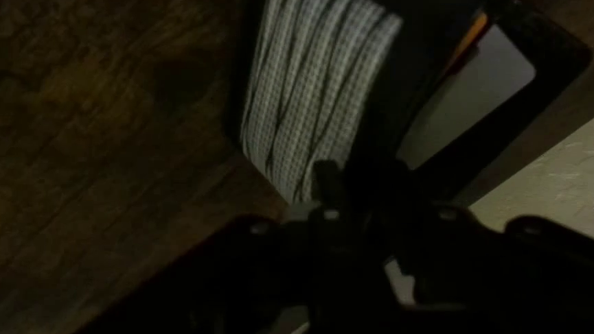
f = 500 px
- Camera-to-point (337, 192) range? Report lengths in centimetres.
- About 14.3 cm.
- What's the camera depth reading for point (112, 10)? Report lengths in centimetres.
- About 18.4 cm.
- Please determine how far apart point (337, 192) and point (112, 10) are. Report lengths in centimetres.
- About 11.1 cm.
